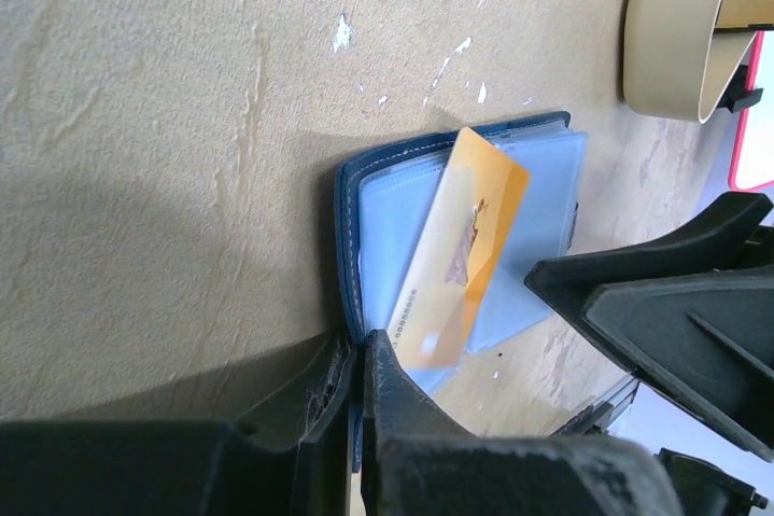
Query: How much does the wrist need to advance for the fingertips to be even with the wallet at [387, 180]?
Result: roughly 2 centimeters
